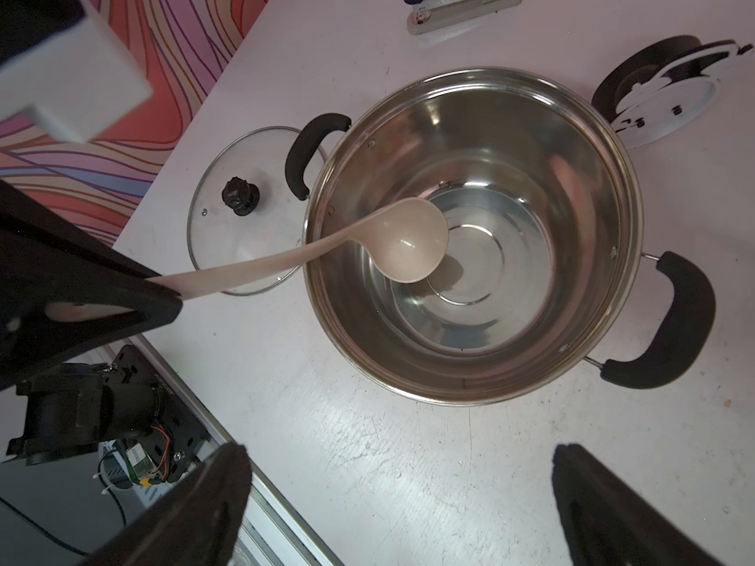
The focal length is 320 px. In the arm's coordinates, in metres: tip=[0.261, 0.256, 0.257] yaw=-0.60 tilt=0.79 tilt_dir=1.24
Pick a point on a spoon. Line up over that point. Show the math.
Spoon: pixel (401, 234)
Spot straight below the gripper: (470, 406)
Offset right in the image ≈ -0.053 m
Offset up in the image ≈ 0.150 m
Image right, in the arm's axes = (cos(yaw), sin(yaw)) = (cos(-0.60), sin(-0.60)) = (0.825, -0.565)
Image up, in the arm's axes = (-sin(yaw), cos(yaw)) = (0.565, 0.825)
Move = offset right · image right + offset up · image up = -0.053 · (0.825, -0.565) + 0.150 · (0.565, 0.825) = (0.041, 0.154) m
Target = tip + move = (0.261, 0.256) + (0.041, 0.154) = (0.302, 0.410) m
Distance to move = √(0.041² + 0.154²) = 0.159 m
Lined up before the move (within 0.02 m)? 0.159 ≥ 0.02, so no
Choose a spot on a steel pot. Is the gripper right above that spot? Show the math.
Steel pot: pixel (489, 142)
Spot straight below the gripper: (470, 406)
Offset right in the image ≈ 0.036 m
Offset up in the image ≈ 0.238 m
Image right, in the arm's axes = (cos(yaw), sin(yaw)) = (cos(-0.60), sin(-0.60)) = (0.825, -0.565)
Image up, in the arm's axes = (-sin(yaw), cos(yaw)) = (0.565, 0.825)
Move = offset right · image right + offset up · image up = 0.036 · (0.825, -0.565) + 0.238 · (0.565, 0.825) = (0.164, 0.176) m
Target = tip + move = (0.261, 0.256) + (0.164, 0.176) = (0.425, 0.432) m
Distance to move = √(0.164² + 0.176²) = 0.241 m
Lined up (within 0.02 m)? 0.241 ≥ 0.02, so no
